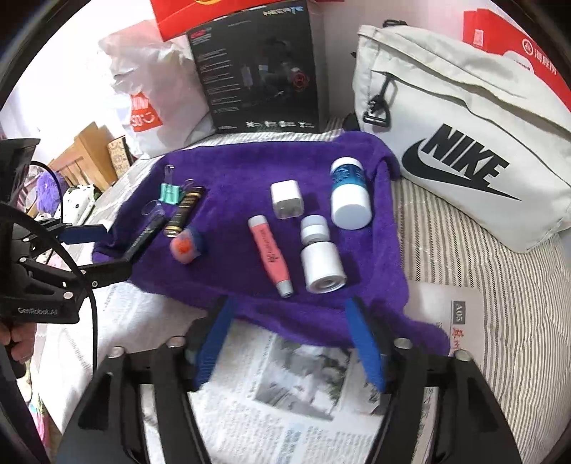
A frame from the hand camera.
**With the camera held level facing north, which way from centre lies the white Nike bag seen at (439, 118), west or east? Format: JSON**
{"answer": "east"}

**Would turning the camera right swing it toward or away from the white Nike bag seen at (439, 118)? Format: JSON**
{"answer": "toward"}

